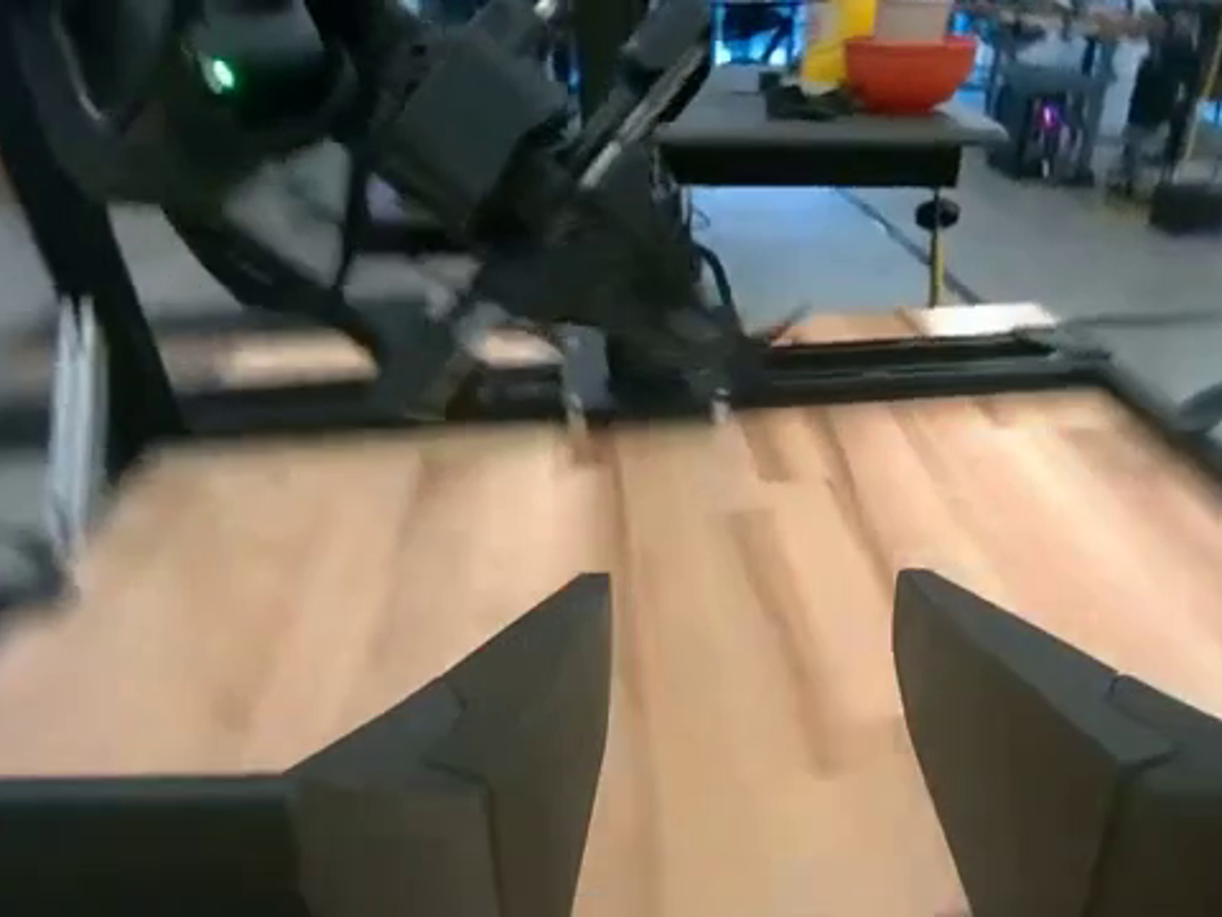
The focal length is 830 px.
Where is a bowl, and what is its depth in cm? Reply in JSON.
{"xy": [907, 75], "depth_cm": 88.9}
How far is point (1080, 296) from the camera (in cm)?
313.9
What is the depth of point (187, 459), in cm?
58.3
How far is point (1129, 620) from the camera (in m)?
0.43
